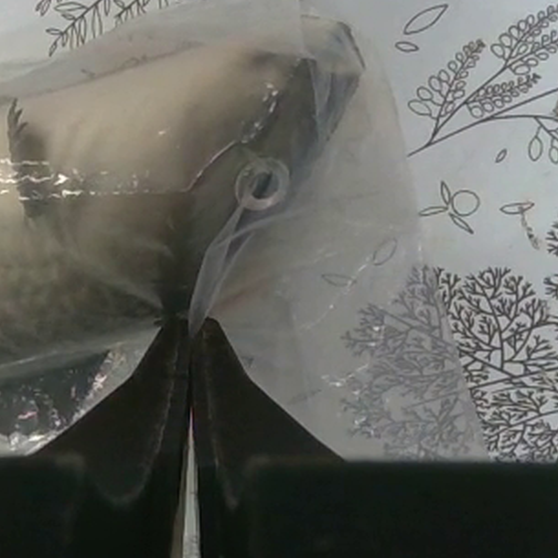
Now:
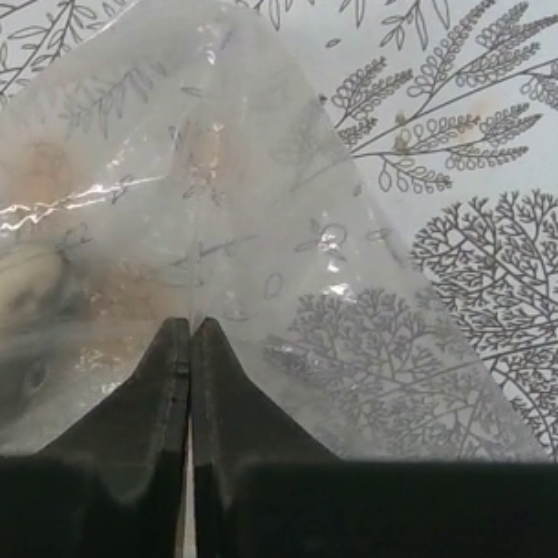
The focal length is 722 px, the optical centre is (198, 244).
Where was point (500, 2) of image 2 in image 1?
out of view
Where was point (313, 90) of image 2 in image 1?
[471, 34]
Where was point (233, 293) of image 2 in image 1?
[336, 254]
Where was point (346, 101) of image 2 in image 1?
[508, 51]
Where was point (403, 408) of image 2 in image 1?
[506, 401]
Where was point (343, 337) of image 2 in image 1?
[453, 317]
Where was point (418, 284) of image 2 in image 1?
[550, 269]
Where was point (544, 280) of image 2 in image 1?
out of view
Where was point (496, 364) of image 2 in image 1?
out of view
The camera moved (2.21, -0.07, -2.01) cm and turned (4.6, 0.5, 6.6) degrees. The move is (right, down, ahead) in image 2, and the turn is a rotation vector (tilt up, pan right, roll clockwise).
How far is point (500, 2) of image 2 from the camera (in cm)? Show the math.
In image 1: out of view, so can't triangulate
Depth by eye ≈ 15.6 cm
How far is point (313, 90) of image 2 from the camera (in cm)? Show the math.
In image 1: (471, 34)
Lens distortion: small
With the camera's turn undone = (471, 34) rotated by (-4.6, -0.5, -6.6) degrees = (436, 67)
Disparity in x = 436 - 313 = 123 px
Pixels from centre = 436 - 198 = 238 px
Depth = (focal length * move right - pixels from centre * move ahead) / disparity = (722 * 2.21 - 238 * (-2.01)) / 123 = (1595.62 - (-478.38)) / 123 = 2074 / 123 = 16.9 cm
